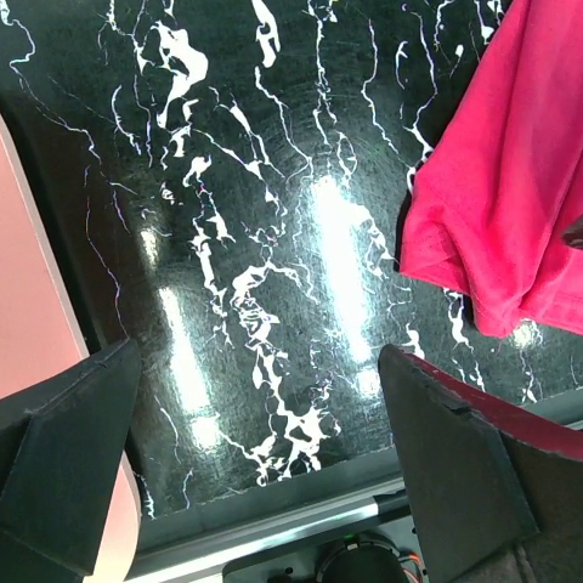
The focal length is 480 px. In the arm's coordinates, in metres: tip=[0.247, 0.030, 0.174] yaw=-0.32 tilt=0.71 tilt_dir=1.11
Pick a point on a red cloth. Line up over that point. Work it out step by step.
Red cloth: pixel (561, 81)
Where the gripper would land: (231, 283)
Gap right in the image ≈ 0.211 m
Gap up in the image ≈ 0.131 m
Image right, in the arm's axes = (cos(yaw), sin(yaw)) = (cos(-0.32), sin(-0.32)) = (0.949, -0.315)
Image up, in the arm's axes = (-sin(yaw), cos(yaw)) = (0.315, 0.949)
Move = gap right × image right + gap up × image up = 0.211 × (0.949, -0.315) + 0.131 × (0.315, 0.949) = (0.242, 0.058) m
New position = tip + move = (0.247, 0.030) + (0.242, 0.058) = (0.489, 0.088) m
Distance to move = √(0.242² + 0.058²) = 0.249 m
Lined up before the move (within 0.02 m)? 0.249 ≥ 0.02, so no
